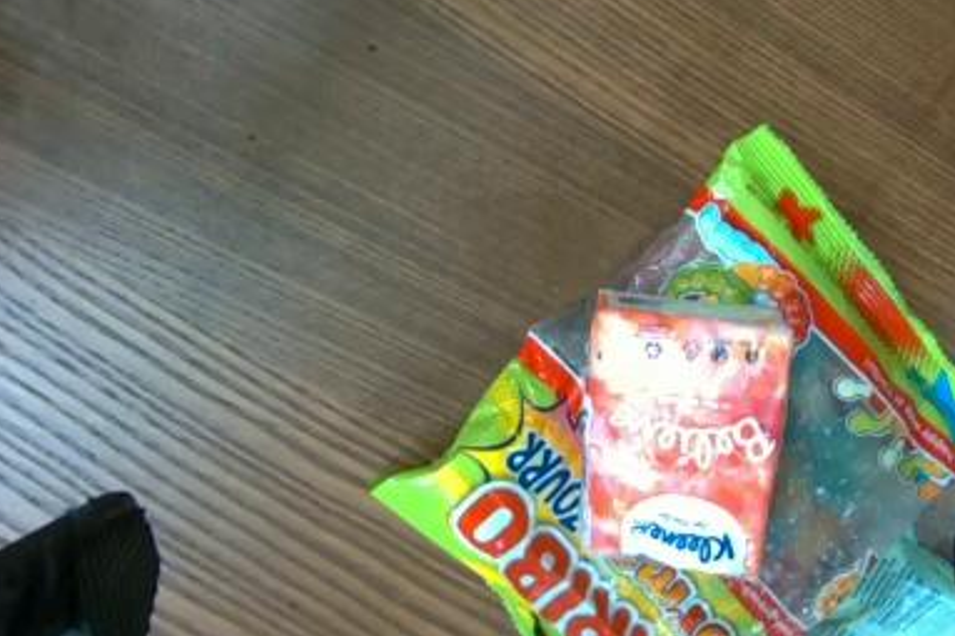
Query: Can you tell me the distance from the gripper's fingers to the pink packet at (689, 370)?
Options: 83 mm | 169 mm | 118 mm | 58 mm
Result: 118 mm
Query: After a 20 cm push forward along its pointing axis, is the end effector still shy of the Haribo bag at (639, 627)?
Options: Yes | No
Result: No
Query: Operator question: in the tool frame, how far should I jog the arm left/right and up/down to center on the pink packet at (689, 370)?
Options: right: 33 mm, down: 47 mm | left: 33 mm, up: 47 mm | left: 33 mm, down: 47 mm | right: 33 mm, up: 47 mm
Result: right: 33 mm, down: 47 mm
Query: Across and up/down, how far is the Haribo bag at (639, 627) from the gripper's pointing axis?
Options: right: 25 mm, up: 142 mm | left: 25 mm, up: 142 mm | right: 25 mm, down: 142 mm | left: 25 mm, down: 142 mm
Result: right: 25 mm, down: 142 mm
